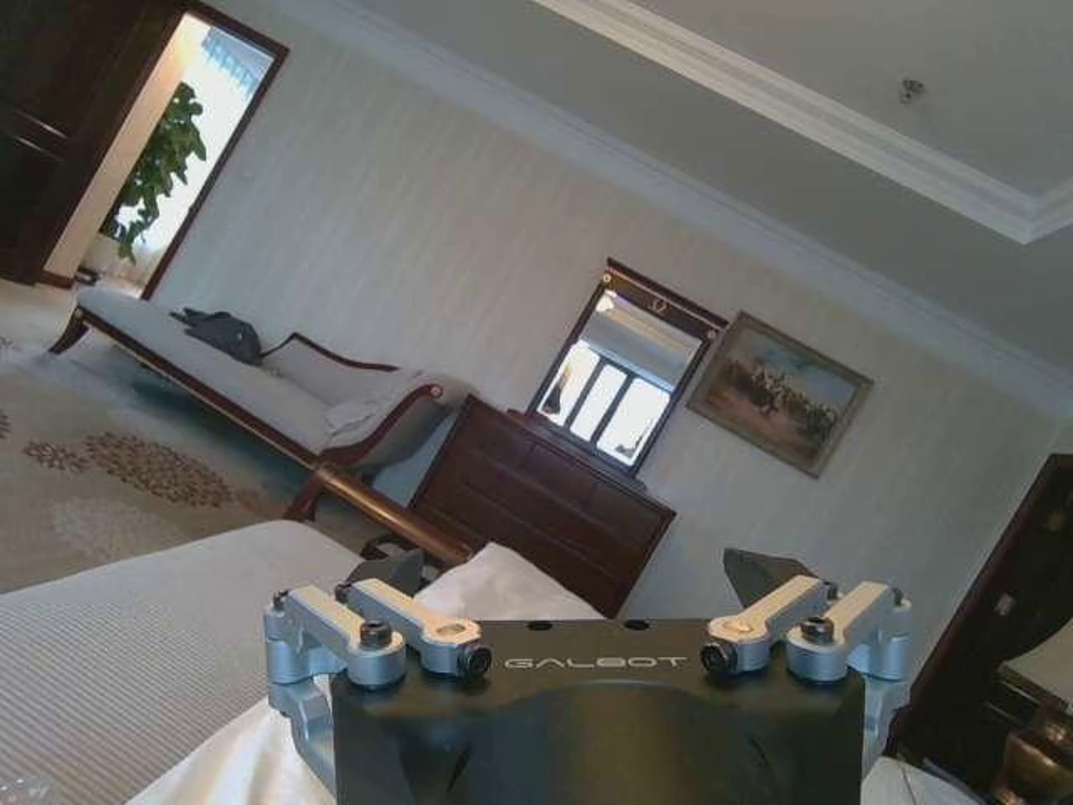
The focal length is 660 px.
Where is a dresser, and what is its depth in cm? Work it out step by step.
Location: (508, 485)
Opposite edges: (440, 448), (642, 565)
Size in pixels = sqrt((642 - 440)**2 + (565 - 448)**2) = 233 px
True size ~ 113.1 cm
Depth = focal length * true size / size in pixels = 660 * 113.1 / 233 = 320.4 cm
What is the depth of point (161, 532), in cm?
217.5
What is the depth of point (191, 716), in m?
0.856
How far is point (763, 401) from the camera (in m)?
3.585
